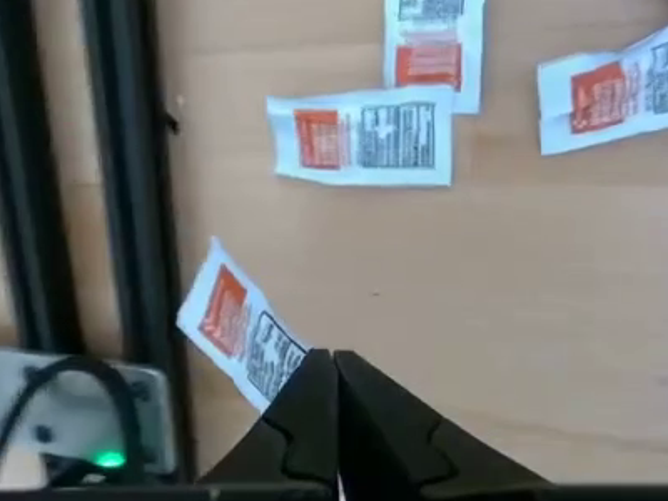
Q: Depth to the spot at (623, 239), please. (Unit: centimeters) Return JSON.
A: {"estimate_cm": 18.3}
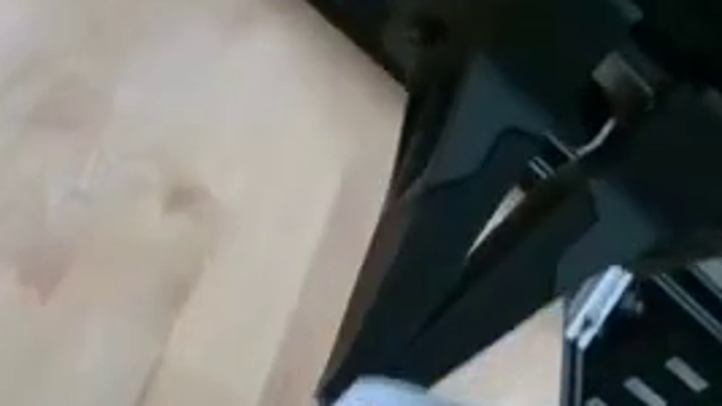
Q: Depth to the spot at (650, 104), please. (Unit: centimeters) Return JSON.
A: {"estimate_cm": 15.0}
